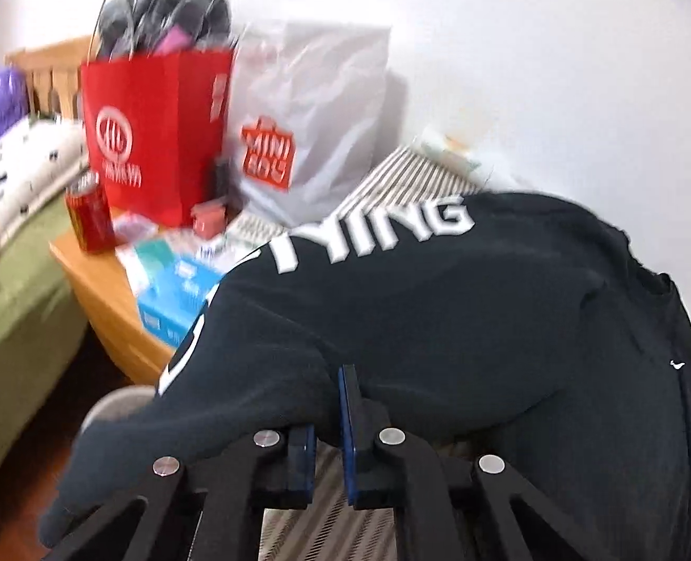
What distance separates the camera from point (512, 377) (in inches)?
6.55

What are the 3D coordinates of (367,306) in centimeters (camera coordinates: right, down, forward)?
(1.4, 1.6, 20.0)

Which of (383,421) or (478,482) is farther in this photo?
(383,421)

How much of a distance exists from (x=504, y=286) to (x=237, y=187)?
1.334ft

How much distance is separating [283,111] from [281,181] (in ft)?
0.33

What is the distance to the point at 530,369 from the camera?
17.2 cm

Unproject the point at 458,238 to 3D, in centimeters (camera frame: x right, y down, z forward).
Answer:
(10.0, -3.7, 27.5)

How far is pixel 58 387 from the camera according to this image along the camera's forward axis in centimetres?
50.9

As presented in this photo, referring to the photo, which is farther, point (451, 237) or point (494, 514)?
point (451, 237)

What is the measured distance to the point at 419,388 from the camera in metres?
0.16

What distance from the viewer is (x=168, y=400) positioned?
0.430ft

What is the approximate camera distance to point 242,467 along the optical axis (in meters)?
0.07

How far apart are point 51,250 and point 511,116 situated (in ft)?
2.43

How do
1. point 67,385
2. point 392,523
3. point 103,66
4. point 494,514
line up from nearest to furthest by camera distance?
point 494,514 → point 392,523 → point 103,66 → point 67,385

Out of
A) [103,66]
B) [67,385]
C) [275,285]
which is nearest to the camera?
[275,285]

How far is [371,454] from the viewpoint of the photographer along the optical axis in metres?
0.08

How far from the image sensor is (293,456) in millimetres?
77

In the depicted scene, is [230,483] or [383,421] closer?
[230,483]

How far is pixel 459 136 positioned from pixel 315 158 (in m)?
0.22

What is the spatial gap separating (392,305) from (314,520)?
134 millimetres

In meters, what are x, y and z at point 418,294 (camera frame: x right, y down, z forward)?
(0.049, 0.009, 0.213)

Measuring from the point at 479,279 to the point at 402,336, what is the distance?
0.08 m

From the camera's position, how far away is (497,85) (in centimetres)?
36.4
